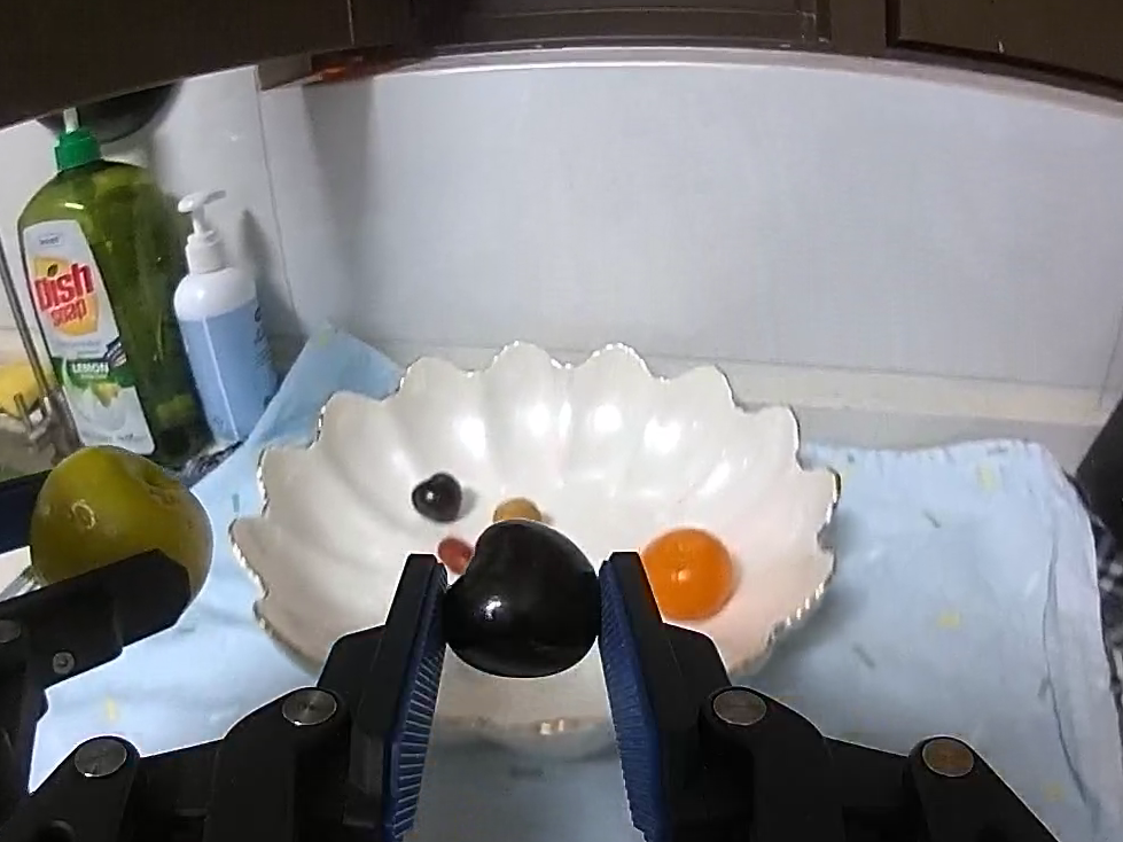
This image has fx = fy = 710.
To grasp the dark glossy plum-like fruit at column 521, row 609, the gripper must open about 0.025 meters.
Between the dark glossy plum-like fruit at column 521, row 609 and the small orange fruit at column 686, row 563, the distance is 0.210 meters.
